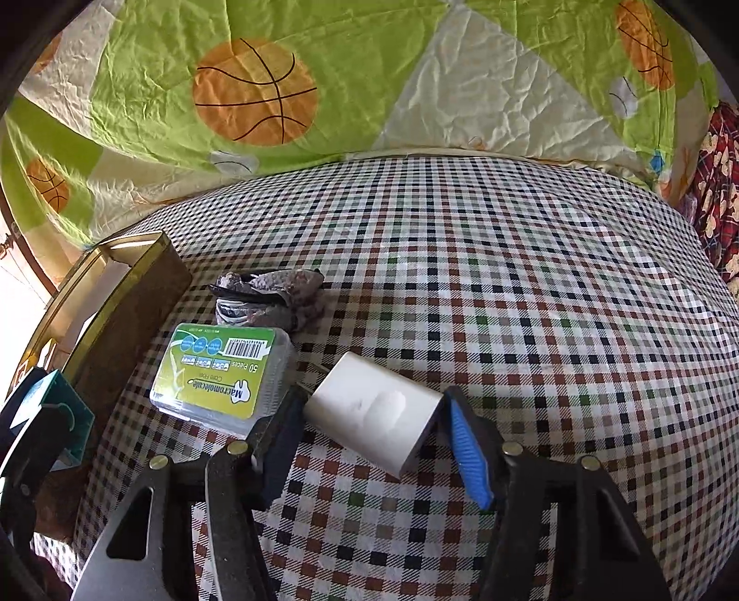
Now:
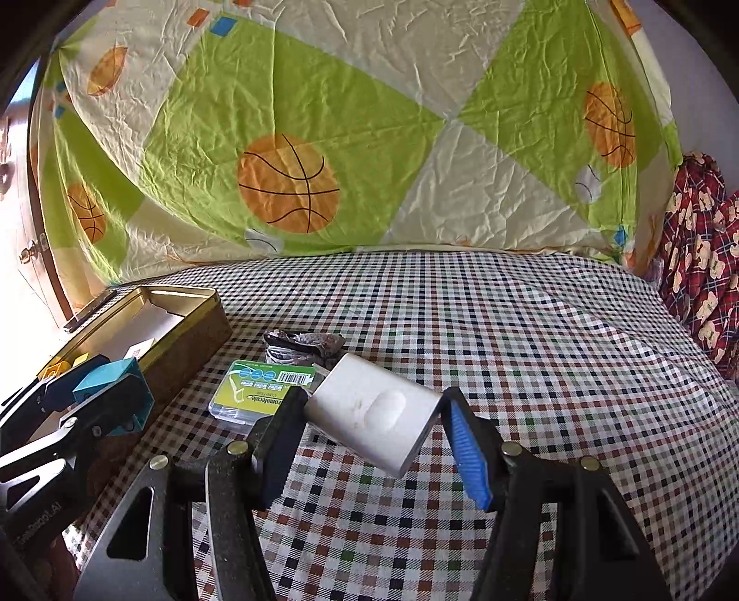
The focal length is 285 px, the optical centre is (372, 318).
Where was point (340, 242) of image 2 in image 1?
[324, 150]
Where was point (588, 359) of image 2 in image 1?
[643, 308]
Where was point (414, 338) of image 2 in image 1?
[422, 266]
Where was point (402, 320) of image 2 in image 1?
[405, 241]
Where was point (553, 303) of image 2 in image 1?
[595, 227]
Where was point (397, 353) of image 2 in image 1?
[400, 290]
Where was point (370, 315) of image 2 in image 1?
[361, 235]
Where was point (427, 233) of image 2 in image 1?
[432, 132]
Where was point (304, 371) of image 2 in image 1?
[259, 336]
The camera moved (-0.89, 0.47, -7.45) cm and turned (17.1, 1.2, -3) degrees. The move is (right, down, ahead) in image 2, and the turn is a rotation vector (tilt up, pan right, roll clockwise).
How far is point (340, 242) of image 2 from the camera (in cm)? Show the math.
In image 1: (324, 150)
Lens distortion: too large to triangulate
Estimated depth: about 42.4 cm
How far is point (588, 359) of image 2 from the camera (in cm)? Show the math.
In image 1: (643, 308)
Lens distortion: too large to triangulate
Estimated depth: about 20.9 cm
